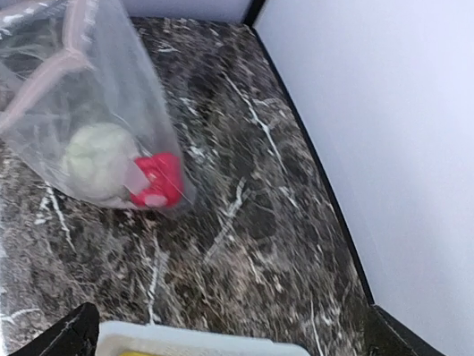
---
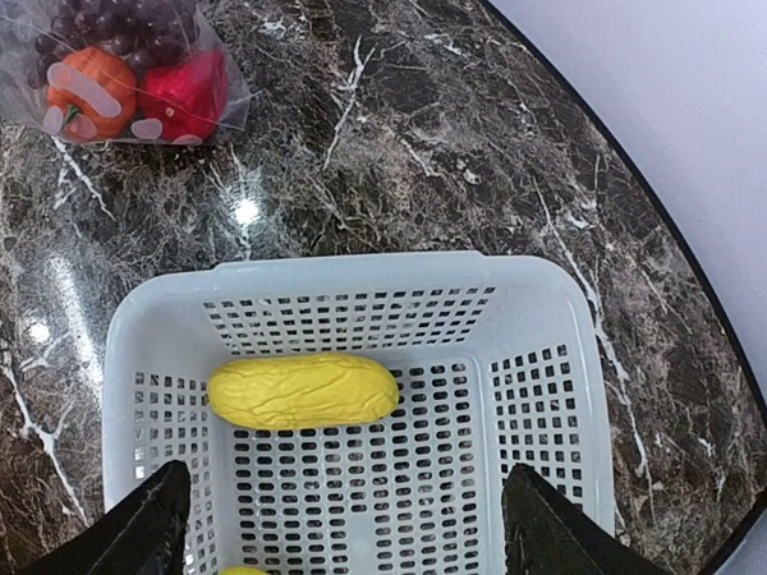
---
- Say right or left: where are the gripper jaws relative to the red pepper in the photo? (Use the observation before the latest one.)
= right
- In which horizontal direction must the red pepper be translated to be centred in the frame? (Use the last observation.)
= right
